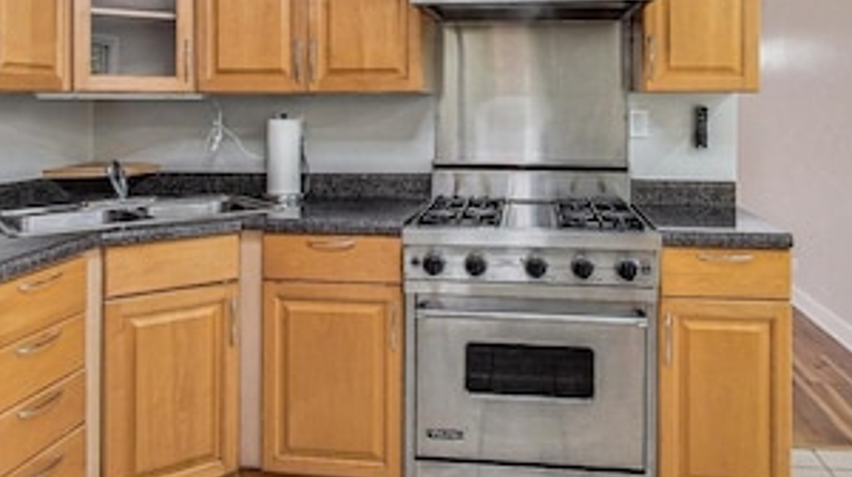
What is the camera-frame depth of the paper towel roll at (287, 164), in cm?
302.3
